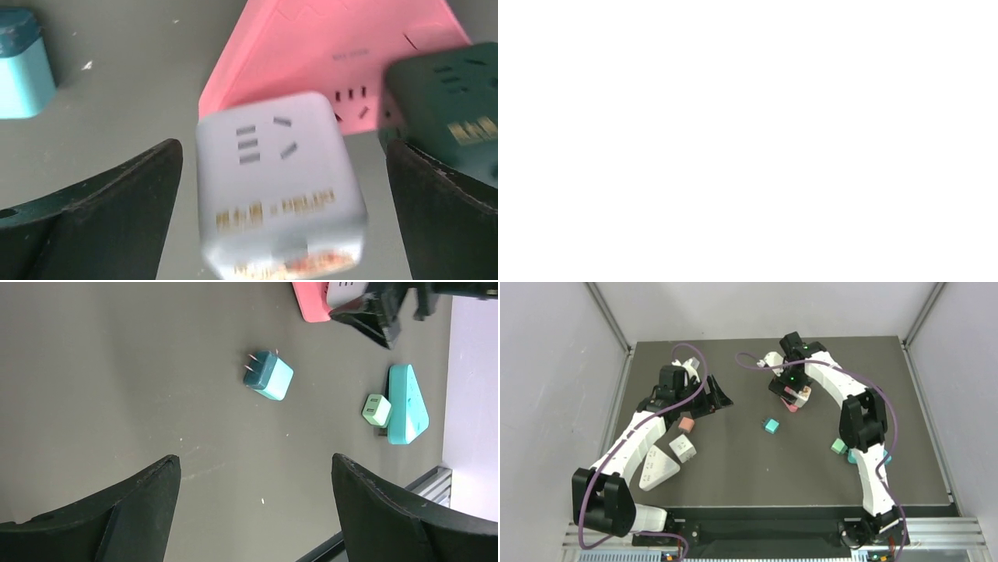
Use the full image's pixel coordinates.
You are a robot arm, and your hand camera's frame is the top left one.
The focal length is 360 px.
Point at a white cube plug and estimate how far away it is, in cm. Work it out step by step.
Pixel: (279, 190)
Endpoints: (199, 210), (354, 175)
Size in pixels = sqrt((354 - 199)^2 + (210 - 175)^2) = 159 px
True size ≈ 5.4 cm
Depth = focal length * true size / size in pixels = 360 * 5.4 / 159 = 12.2 cm
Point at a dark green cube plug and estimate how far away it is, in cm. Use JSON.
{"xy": [485, 112], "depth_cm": 12.9}
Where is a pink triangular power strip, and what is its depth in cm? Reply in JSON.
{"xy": [339, 12], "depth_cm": 13.8}
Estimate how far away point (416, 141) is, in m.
0.134
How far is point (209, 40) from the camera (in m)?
0.182
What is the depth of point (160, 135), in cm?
20.7
